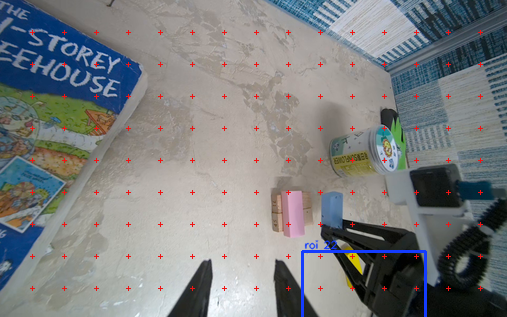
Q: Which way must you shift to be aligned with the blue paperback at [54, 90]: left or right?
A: Left.
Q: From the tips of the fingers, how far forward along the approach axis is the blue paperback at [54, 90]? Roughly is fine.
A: Approximately 10 cm.
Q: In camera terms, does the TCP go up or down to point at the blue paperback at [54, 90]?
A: Up.
